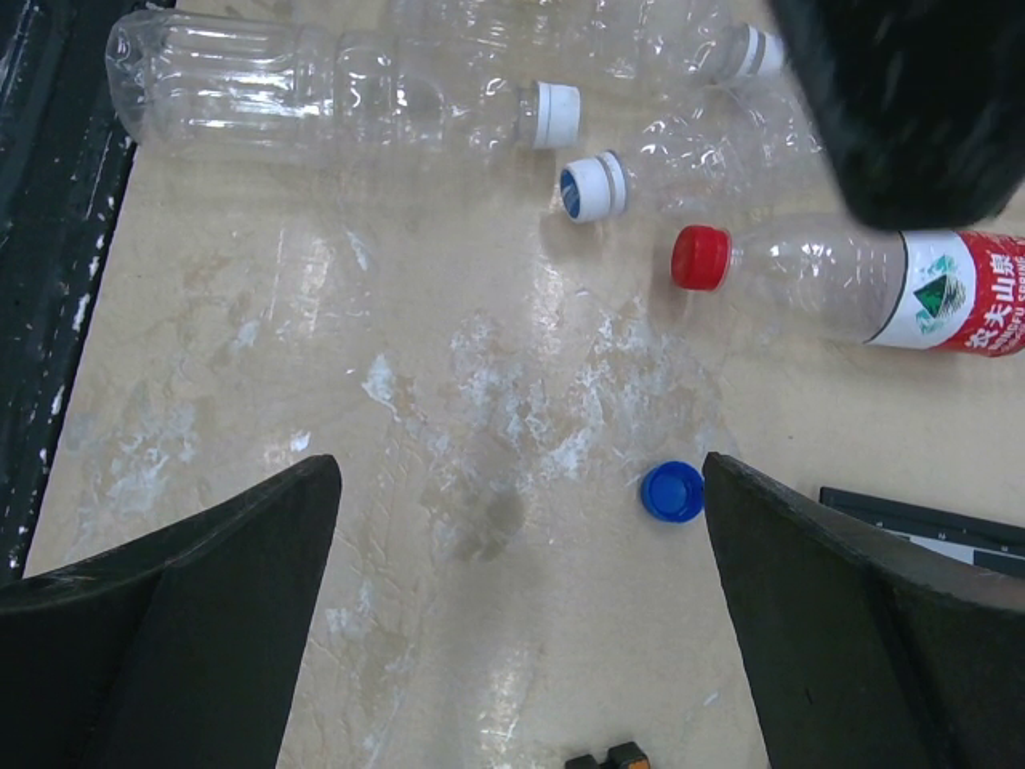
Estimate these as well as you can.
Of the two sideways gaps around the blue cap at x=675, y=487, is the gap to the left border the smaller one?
no
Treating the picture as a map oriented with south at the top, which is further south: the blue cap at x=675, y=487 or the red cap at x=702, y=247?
the red cap
